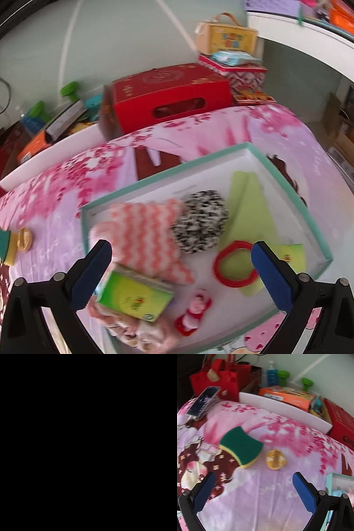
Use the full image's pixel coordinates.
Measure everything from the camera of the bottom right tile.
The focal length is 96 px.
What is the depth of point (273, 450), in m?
0.239
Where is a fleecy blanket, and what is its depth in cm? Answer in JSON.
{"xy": [254, 494], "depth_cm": 19.3}
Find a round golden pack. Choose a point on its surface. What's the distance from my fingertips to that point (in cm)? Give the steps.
Where the fingertips would meet: pixel (253, 471), depth ~ 13.1 cm
Round golden pack: pixel (275, 459), depth ~ 22.5 cm
Ahead = object depth - fingertip depth = 22.5 - 13.1 = 9.4 cm
Right of the fingertips ~ 5.3 cm
Down from the fingertips ~ -0.2 cm
Total distance = sqrt(ahead**2 + right**2 + down**2) = sqrt(9.4**2 + 5.3**2 + (-0.2)**2) = 10.8 cm
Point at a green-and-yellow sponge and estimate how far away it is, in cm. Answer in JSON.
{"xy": [241, 447], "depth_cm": 22.0}
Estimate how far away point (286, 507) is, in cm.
18.0
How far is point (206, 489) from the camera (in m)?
0.083
